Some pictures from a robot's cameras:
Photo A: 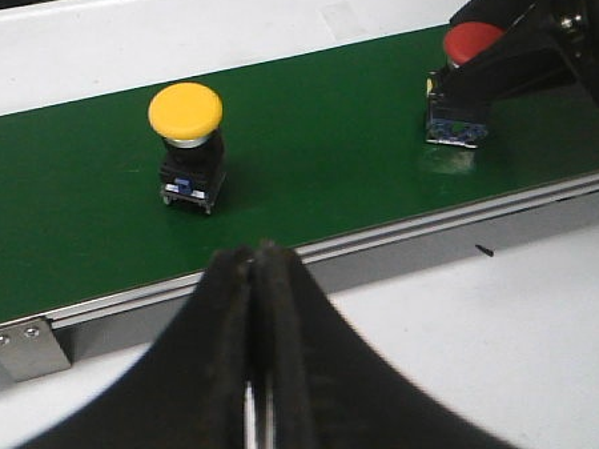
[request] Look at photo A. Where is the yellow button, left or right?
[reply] left
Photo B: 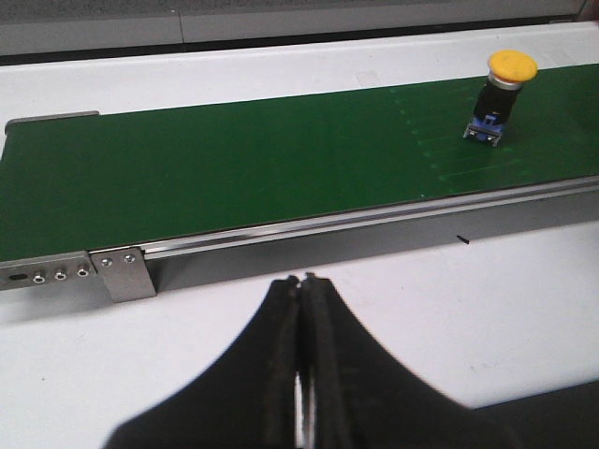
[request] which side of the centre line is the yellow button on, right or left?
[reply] right
